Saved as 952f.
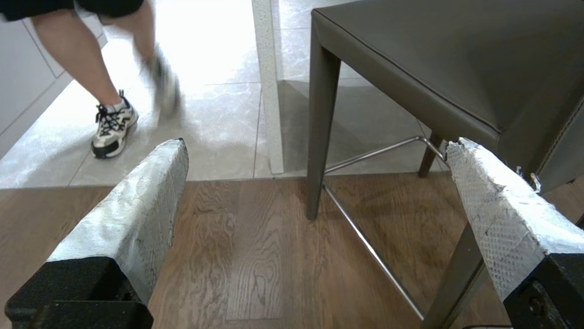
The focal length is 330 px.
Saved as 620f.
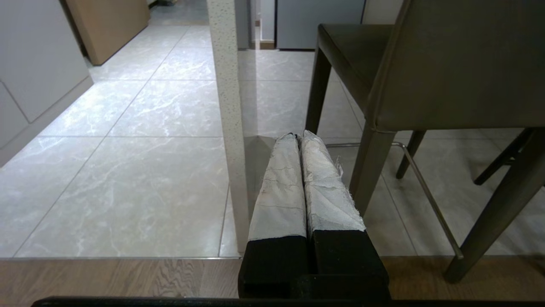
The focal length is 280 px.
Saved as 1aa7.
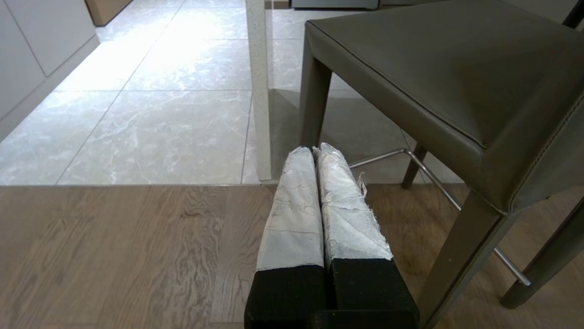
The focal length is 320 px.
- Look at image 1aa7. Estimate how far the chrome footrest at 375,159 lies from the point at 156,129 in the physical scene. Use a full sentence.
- As the crow flies, the point at 156,129 to the chrome footrest at 375,159 is 80.4 centimetres.
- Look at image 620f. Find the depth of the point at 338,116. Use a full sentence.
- The point at 338,116 lies at roughly 139.2 centimetres from the camera.
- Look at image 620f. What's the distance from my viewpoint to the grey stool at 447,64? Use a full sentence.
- Relative to the camera, the grey stool at 447,64 sits at a depth of 33.9 centimetres.
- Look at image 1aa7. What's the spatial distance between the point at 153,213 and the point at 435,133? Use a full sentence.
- The estimated distance from the point at 435,133 to the point at 153,213 is 81.2 centimetres.
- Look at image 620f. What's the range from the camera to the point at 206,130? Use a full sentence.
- The point at 206,130 has a depth from the camera of 126.9 centimetres.
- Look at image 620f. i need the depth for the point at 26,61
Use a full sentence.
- The z-distance from the camera to the point at 26,61 is 116.0 centimetres.
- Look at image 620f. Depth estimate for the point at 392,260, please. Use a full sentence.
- From where the picture was taken, the point at 392,260 is about 80.3 centimetres away.
